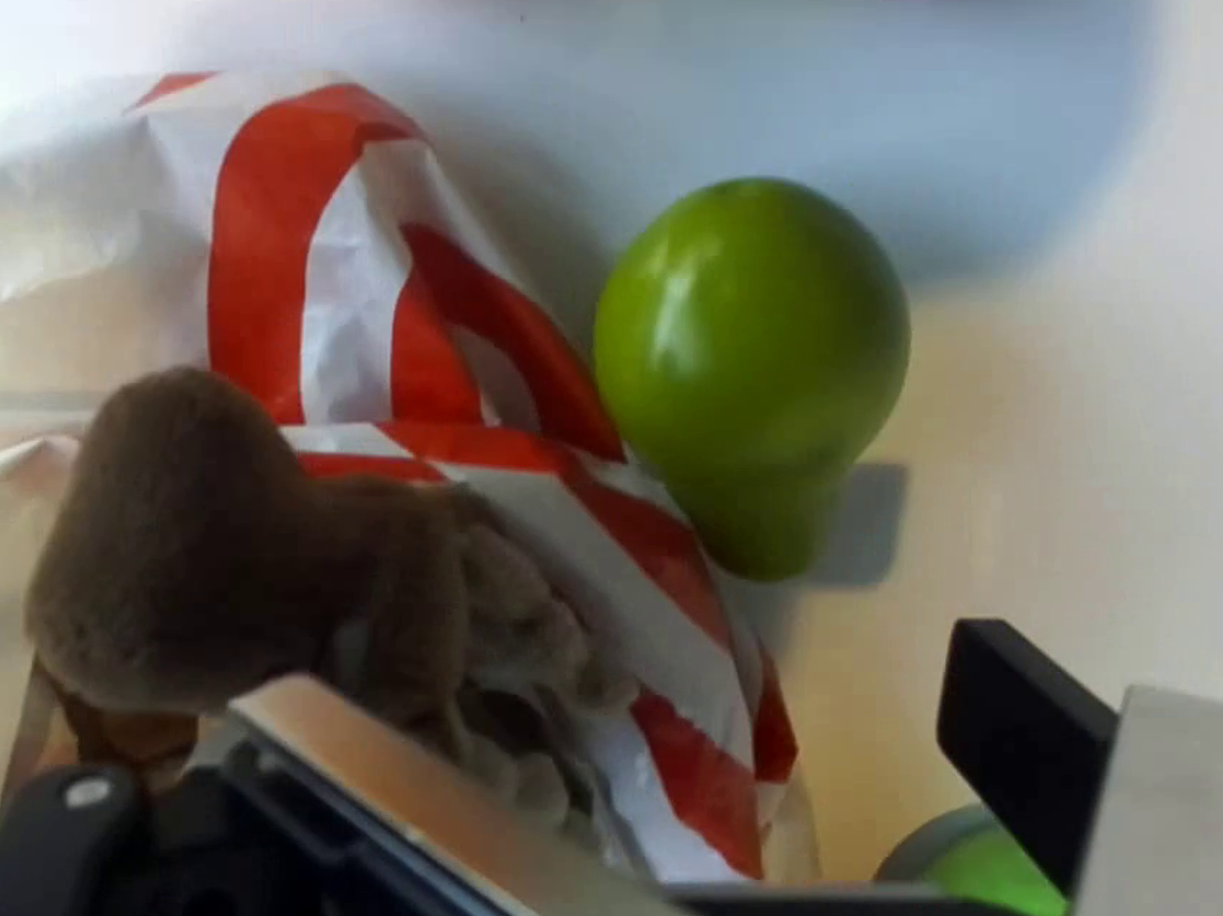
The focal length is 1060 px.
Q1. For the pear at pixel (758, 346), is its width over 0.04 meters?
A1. yes

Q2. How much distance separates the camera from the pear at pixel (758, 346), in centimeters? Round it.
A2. 21 centimeters

